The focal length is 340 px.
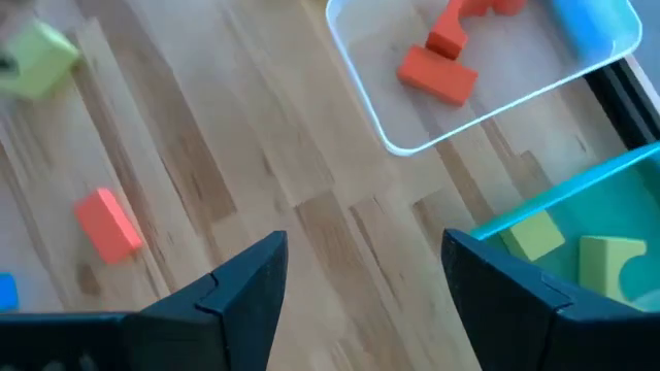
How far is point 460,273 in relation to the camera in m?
0.092

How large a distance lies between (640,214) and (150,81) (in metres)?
0.448

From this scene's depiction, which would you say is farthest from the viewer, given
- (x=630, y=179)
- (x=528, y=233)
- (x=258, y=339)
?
(x=630, y=179)

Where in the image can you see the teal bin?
(578, 196)

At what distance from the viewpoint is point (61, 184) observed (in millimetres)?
307

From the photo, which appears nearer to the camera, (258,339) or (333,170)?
(258,339)

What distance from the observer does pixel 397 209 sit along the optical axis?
292 mm

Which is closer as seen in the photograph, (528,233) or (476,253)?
(476,253)

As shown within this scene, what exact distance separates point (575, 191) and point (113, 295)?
0.389 m

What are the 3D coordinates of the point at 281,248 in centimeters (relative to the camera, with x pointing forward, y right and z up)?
(9.3, -1.5, -1.7)

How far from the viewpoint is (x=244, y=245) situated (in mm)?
296

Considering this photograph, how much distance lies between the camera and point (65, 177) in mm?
307

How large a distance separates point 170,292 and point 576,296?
313 mm

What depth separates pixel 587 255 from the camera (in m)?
0.265

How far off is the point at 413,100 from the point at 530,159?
0.373 feet

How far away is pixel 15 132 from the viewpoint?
1.026 ft

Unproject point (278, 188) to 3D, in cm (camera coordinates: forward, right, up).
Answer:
(29.8, -5.1, -0.1)

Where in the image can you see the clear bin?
(392, 139)

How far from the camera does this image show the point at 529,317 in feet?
0.211
